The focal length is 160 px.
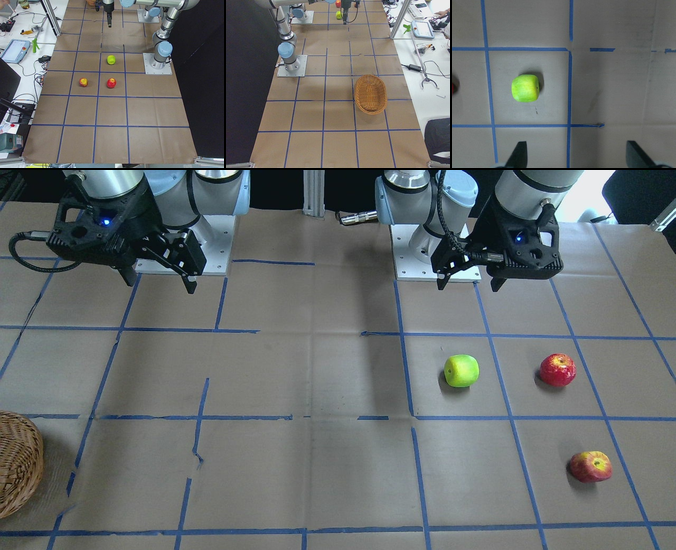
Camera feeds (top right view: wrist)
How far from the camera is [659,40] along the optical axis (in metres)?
0.467

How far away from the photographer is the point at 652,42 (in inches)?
18.39

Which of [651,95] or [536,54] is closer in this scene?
[536,54]

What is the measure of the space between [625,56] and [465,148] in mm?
580

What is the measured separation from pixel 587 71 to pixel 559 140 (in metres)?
0.239

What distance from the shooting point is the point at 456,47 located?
455 millimetres

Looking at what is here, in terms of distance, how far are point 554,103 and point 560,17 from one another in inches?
9.91

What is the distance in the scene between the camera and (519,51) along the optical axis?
0.463 metres

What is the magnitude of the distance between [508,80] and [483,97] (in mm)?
94

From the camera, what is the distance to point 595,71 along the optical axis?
1.579 feet

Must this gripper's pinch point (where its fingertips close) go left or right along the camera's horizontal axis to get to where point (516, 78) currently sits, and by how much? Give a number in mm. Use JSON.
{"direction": "left", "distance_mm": 140}

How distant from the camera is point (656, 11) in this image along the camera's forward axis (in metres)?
0.449

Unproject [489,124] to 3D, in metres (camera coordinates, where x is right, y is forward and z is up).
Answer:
(-0.237, 0.508, -0.128)

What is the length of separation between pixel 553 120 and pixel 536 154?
13.3 cm

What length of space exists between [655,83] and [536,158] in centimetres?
45.4

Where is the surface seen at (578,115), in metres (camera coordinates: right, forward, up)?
(0.042, 0.510, -0.100)

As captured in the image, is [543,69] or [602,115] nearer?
[543,69]

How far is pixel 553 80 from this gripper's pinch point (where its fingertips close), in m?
0.334

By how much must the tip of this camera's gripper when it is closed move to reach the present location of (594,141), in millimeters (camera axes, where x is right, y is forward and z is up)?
(84, 371, -132)

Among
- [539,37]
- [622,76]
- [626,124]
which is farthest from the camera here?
[626,124]

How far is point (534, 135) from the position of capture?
1.709ft

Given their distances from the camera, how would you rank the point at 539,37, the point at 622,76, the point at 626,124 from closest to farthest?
the point at 539,37
the point at 622,76
the point at 626,124

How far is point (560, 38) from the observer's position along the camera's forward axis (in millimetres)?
458

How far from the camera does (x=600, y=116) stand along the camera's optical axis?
51.2cm

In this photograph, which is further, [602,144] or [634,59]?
[602,144]

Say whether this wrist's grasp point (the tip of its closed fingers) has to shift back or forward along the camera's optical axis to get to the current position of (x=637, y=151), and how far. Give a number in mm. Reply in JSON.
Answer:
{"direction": "back", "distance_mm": 37}

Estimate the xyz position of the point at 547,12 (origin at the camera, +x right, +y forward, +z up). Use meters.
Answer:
(-0.049, 0.443, 0.194)
